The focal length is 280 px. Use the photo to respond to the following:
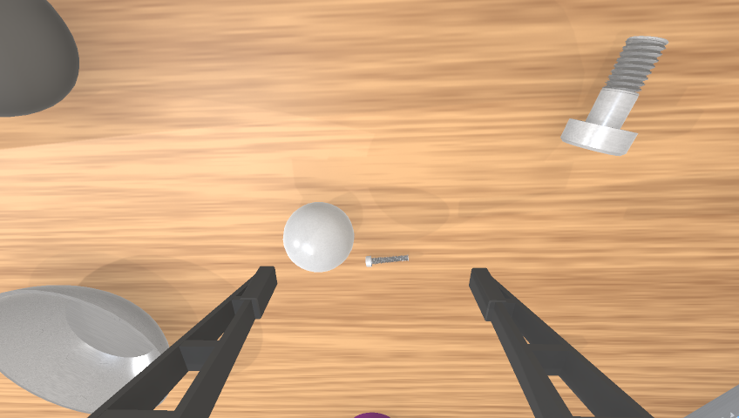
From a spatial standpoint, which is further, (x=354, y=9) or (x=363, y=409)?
(x=363, y=409)

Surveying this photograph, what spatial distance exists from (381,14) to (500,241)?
158 mm

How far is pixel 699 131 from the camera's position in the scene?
6.41 inches

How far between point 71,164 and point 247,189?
11.2 cm

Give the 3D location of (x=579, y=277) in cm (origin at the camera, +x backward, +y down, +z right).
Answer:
(-20.9, 5.0, 15.4)

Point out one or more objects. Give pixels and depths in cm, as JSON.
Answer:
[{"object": "bolt", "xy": [384, 259], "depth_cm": 20.1}, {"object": "ball", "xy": [318, 237], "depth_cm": 15.4}, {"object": "bowl", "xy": [75, 343], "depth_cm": 24.6}]

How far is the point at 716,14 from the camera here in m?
0.139

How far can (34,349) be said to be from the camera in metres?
0.232

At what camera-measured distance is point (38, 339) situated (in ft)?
0.761

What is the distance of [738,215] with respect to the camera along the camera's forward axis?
184 mm

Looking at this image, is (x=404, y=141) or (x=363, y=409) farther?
(x=363, y=409)

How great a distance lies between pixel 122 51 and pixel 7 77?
0.167ft

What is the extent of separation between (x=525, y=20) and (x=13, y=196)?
0.336 meters

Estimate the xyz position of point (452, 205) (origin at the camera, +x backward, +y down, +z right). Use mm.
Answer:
(-187, -2, 55)

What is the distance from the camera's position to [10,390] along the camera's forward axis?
0.949 ft

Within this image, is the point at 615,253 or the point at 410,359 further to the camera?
the point at 410,359

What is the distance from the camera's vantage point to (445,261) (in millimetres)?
206

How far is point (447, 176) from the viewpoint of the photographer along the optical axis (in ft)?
0.586
